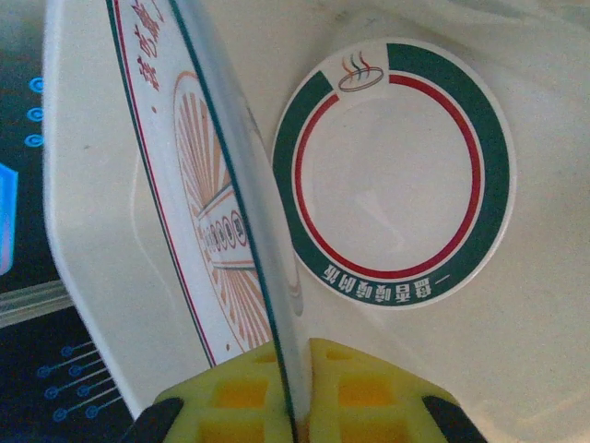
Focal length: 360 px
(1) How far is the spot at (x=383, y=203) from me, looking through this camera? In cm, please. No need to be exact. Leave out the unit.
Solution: 25
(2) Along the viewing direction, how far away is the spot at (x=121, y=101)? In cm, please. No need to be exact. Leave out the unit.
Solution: 20
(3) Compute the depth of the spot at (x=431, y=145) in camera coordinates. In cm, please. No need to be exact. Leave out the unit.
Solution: 22
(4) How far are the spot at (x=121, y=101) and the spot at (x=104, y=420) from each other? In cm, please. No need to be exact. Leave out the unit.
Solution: 56
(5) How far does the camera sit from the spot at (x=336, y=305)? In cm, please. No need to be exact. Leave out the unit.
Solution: 28
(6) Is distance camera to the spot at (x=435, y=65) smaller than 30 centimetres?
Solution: yes
